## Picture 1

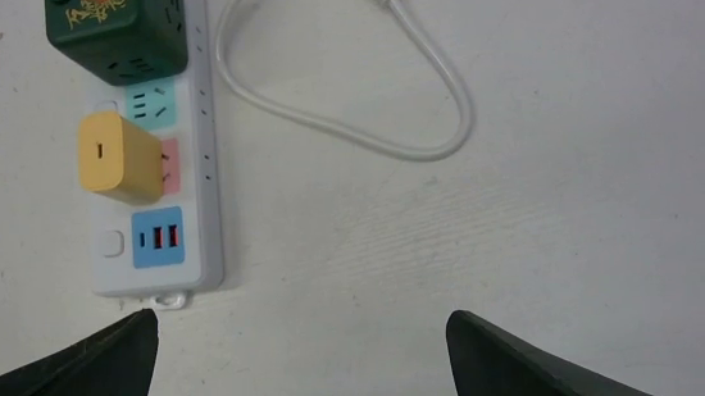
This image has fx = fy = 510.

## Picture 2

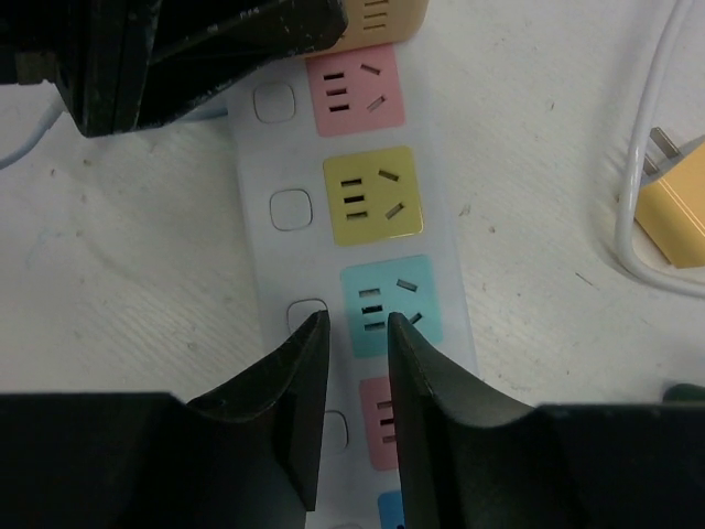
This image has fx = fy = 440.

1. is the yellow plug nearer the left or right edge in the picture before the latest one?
left
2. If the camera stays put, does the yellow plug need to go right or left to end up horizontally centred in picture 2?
left
